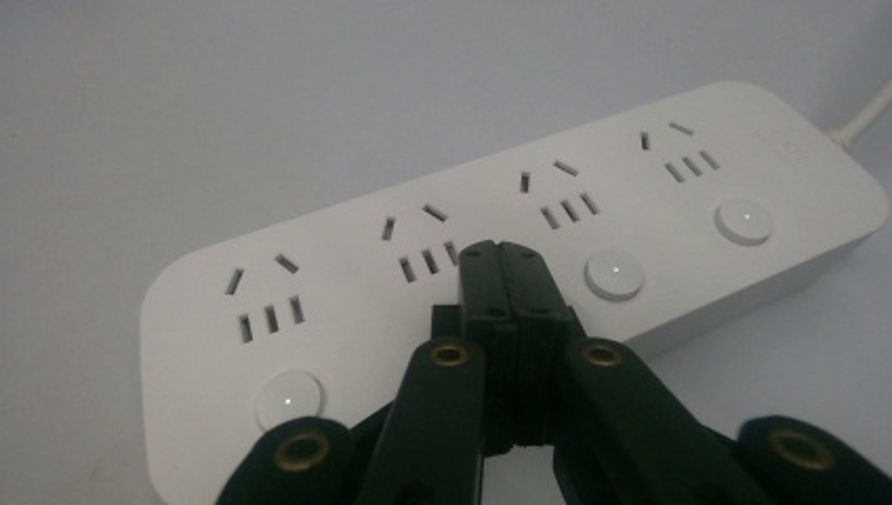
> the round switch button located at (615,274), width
Maybe 0.6 inches.
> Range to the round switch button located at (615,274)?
Close to 4.6 inches.
